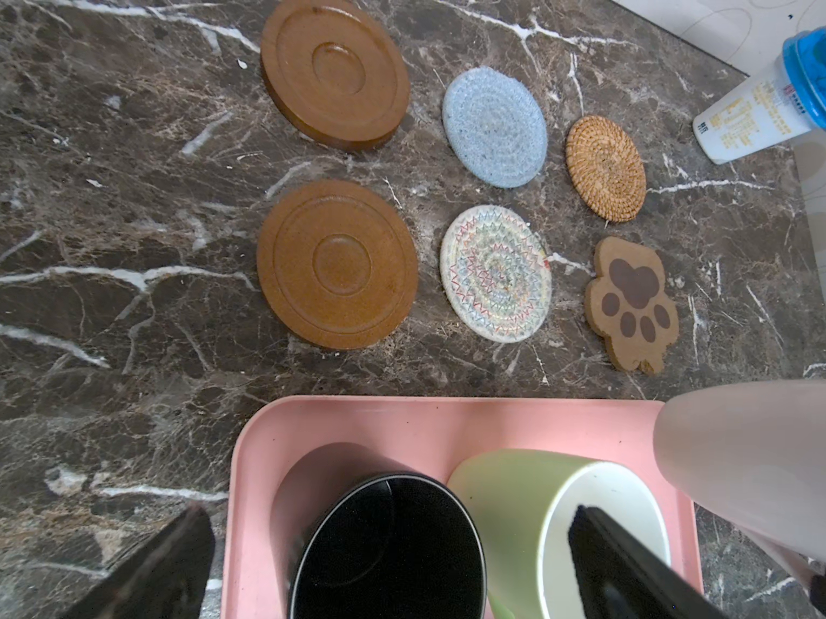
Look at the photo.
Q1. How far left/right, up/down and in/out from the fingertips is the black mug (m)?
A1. left: 0.009 metres, down: 0.127 metres, forward: 0.077 metres

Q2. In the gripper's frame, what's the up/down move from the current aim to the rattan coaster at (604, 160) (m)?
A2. up: 0.060 metres

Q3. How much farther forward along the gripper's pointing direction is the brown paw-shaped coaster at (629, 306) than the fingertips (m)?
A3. about 0.250 metres

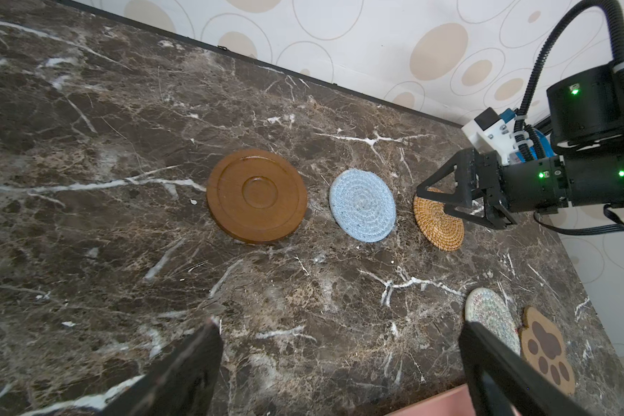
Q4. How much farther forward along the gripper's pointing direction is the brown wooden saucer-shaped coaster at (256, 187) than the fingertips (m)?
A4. about 0.193 metres

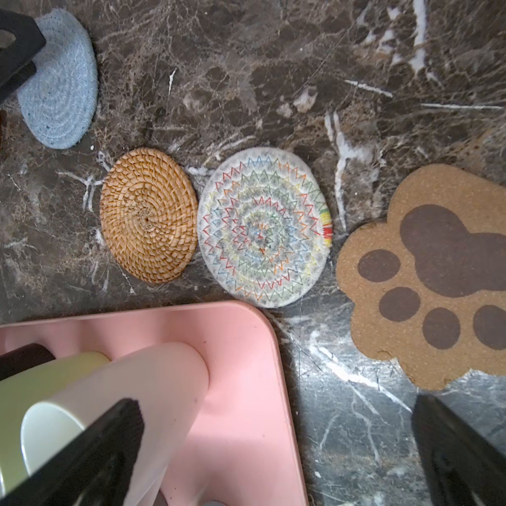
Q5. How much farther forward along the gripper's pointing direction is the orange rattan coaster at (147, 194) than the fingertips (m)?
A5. about 0.170 metres

